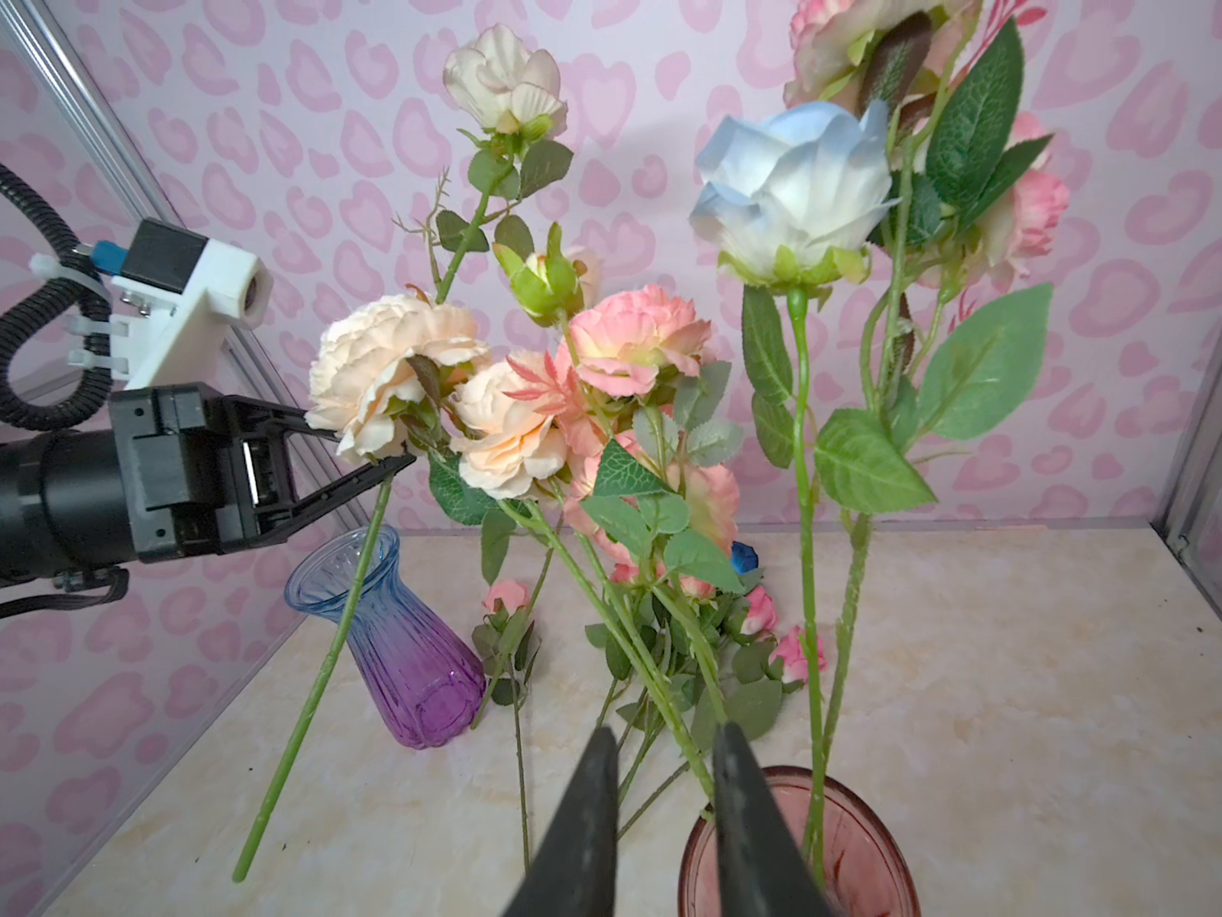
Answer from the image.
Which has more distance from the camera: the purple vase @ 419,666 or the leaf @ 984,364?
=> The purple vase is further.
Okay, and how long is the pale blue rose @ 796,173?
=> Approximately 6.6 cm.
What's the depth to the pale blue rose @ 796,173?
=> Maybe 16.7 cm.
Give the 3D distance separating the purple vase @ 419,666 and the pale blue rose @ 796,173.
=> Straight line: 52.5 cm.
